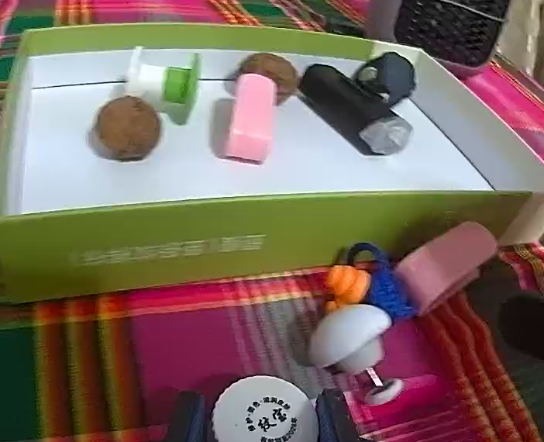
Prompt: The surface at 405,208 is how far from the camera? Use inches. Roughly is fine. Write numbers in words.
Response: six inches

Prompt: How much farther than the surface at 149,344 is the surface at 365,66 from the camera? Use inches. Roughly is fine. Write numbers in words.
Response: six inches

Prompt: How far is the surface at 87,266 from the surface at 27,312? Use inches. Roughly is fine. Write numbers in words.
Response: one inch

